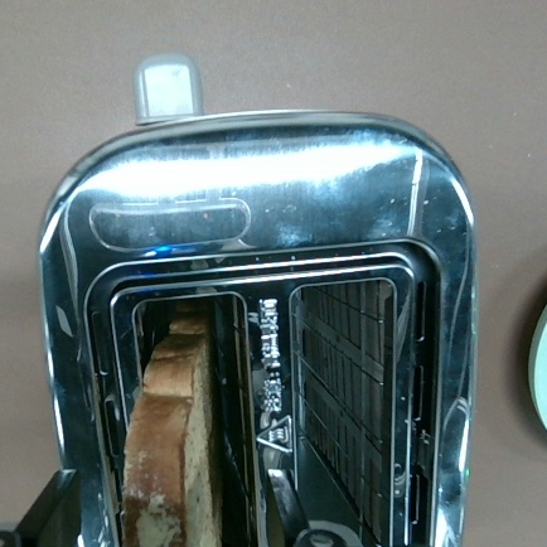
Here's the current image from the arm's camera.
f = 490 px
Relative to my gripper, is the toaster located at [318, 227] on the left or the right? Right for the toaster located at [318, 227].
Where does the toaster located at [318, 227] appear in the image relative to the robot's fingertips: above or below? The toaster located at [318, 227] appears above the robot's fingertips in the image.
